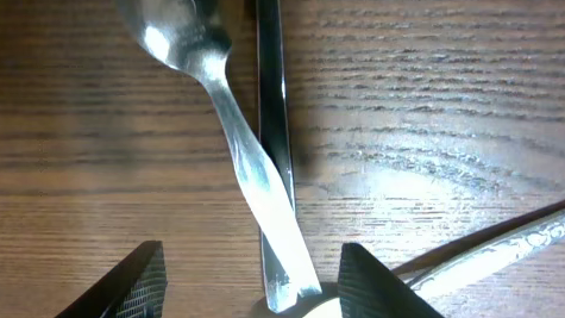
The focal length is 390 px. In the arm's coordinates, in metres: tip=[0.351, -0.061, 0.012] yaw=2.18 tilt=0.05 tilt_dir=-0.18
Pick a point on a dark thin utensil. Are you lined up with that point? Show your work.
Dark thin utensil: pixel (269, 85)
Going straight down, the gripper lands at: (249, 209)
Gap right in the image ≈ 0.005 m
Gap up in the image ≈ 0.038 m
Image right, in the arm's axes = (cos(yaw), sin(yaw)) = (cos(2.18), sin(2.18)) = (-0.572, 0.820)
Image up, in the arm's axes = (-sin(yaw), cos(yaw)) = (-0.820, -0.572)
Move = gap right × image right + gap up × image up = 0.005 × (-0.572, 0.820) + 0.038 × (-0.820, -0.572) = (-0.034, -0.018) m
Goal = tip + move = (0.351, -0.061) + (-0.034, -0.018) = (0.317, -0.079) m
Length of the move = √((-0.034)² + (-0.018)²) = 0.038 m
Lined up (within 0.02 m)? 0.038 ≥ 0.02, so no
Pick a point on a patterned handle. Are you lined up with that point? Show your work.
Patterned handle: pixel (537, 240)
Going straight down, the gripper lands at: (249, 209)
Gap right in the image ≈ 0.086 m
Gap up in the image ≈ -0.010 m
Image right, in the arm's axes = (cos(yaw), sin(yaw)) = (cos(2.18), sin(2.18)) = (-0.572, 0.820)
Image up, in the arm's axes = (-sin(yaw), cos(yaw)) = (-0.820, -0.572)
Move = gap right × image right + gap up × image up = 0.086 × (-0.572, 0.820) + (-0.010) × (-0.820, -0.572) = (-0.041, 0.076) m
Goal = tip + move = (0.351, -0.061) + (-0.041, 0.076) = (0.310, 0.015) m
Length of the move = √((-0.041)² + 0.076²) = 0.086 m
Lined up (within 0.02 m)? 0.086 ≥ 0.02, so no
